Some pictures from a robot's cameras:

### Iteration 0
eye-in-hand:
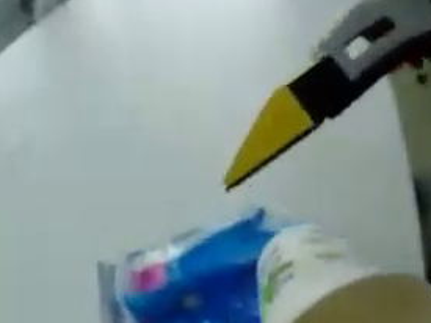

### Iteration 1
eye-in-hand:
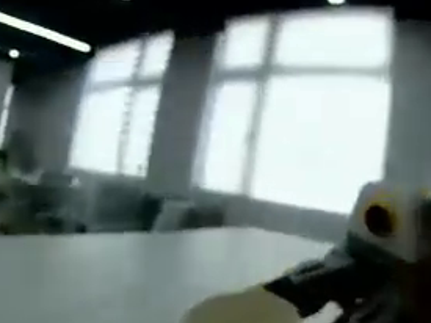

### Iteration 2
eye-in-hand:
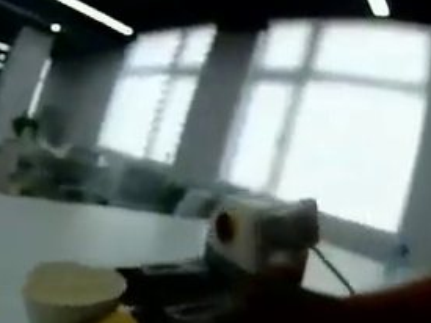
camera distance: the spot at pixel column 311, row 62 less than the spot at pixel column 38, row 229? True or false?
False.
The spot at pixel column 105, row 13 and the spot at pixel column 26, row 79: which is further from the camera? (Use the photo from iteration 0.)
spot at pixel column 105, row 13
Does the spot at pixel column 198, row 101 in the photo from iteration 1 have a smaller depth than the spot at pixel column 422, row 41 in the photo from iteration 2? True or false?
False.
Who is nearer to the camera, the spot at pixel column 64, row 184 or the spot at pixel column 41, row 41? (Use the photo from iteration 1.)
spot at pixel column 64, row 184
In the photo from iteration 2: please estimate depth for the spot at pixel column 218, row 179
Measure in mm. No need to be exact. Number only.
3232
